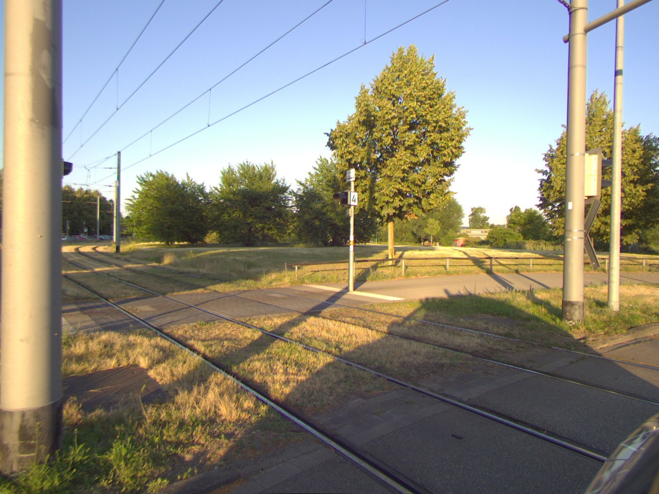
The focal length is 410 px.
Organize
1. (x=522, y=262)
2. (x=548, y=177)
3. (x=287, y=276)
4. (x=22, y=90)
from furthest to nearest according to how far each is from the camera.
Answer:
(x=548, y=177), (x=522, y=262), (x=287, y=276), (x=22, y=90)

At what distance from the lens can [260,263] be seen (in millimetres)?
20430

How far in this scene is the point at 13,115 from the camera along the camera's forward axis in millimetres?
2304

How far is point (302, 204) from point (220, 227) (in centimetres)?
948

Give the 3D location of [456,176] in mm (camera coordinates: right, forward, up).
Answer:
(5452, 17871, 2920)

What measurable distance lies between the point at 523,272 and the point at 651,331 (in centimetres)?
1107

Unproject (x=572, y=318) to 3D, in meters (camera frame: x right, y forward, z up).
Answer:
(4.46, 7.81, -1.26)

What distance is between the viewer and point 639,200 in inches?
819

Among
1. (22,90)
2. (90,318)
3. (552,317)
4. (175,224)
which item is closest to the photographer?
(22,90)

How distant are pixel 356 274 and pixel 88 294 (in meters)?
9.13

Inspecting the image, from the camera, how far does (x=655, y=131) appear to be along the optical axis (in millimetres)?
21258

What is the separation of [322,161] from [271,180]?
6713 millimetres

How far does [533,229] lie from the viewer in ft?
254

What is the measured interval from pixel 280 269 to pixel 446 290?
25.3 ft

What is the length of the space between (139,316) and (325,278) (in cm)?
767

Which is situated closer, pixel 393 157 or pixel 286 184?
pixel 393 157

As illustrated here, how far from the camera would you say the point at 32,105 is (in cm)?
233

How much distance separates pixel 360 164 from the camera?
2021cm

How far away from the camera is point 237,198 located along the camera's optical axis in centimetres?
4457

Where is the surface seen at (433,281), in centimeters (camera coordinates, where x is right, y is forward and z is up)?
(364, 1472, -118)

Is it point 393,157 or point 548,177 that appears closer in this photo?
point 393,157

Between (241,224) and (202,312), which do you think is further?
(241,224)

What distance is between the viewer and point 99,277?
15.2 meters
